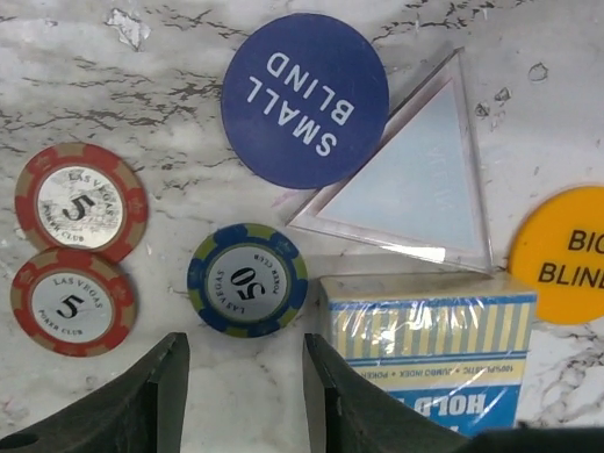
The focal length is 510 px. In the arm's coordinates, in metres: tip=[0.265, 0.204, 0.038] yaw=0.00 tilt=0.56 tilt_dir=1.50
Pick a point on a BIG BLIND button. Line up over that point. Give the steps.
BIG BLIND button: pixel (581, 254)
Going straight down, the gripper lands at: (247, 315)
Gap right in the image ≈ 0.112 m
Gap up in the image ≈ 0.019 m
Image right, in the arm's axes = (cos(yaw), sin(yaw)) = (cos(0.00), sin(0.00)) = (1.000, 0.000)
Image up, in the arm's axes = (-sin(yaw), cos(yaw)) = (0.000, 1.000)
Move = gap right · image right + gap up · image up = 0.112 · (1.000, 0.000) + 0.019 · (0.000, 1.000) = (0.112, 0.019) m
Target = tip + move = (0.265, 0.204) + (0.112, 0.019) = (0.377, 0.223) m
Length of the move = √(0.112² + 0.019²) = 0.114 m
Lined up before moving (within 0.02 m)? 0.114 ≥ 0.02, so no
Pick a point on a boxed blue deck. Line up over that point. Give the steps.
Boxed blue deck: pixel (426, 347)
Going straight down, the gripper lands at: (247, 315)
Gap right in the image ≈ 0.055 m
Gap up in the image ≈ -0.005 m
Image right, in the arm's axes = (cos(yaw), sin(yaw)) = (cos(0.00), sin(0.00)) = (1.000, 0.000)
Image up, in the arm's axes = (-sin(yaw), cos(yaw)) = (0.000, 1.000)
Move = gap right · image right + gap up · image up = 0.055 · (1.000, 0.000) + (-0.005) · (0.000, 1.000) = (0.055, -0.005) m
Target = tip + move = (0.265, 0.204) + (0.055, -0.005) = (0.320, 0.199) m
Length of the move = √(0.055² + (-0.005)²) = 0.055 m
Lined up before moving (within 0.02 m)? 0.055 ≥ 0.02, so no
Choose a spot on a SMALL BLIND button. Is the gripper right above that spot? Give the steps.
SMALL BLIND button: pixel (304, 100)
Going straight down, the gripper lands at: (247, 315)
Gap right in the image ≈ 0.017 m
Gap up in the image ≈ 0.069 m
Image right, in the arm's axes = (cos(yaw), sin(yaw)) = (cos(0.00), sin(0.00)) = (1.000, 0.000)
Image up, in the arm's axes = (-sin(yaw), cos(yaw)) = (0.000, 1.000)
Move = gap right · image right + gap up · image up = 0.017 · (1.000, 0.000) + 0.069 · (0.000, 1.000) = (0.017, 0.069) m
Target = tip + move = (0.265, 0.204) + (0.017, 0.069) = (0.282, 0.273) m
Length of the move = √(0.017² + 0.069²) = 0.071 m
Lined up (within 0.02 m)? 0.071 ≥ 0.02, so no
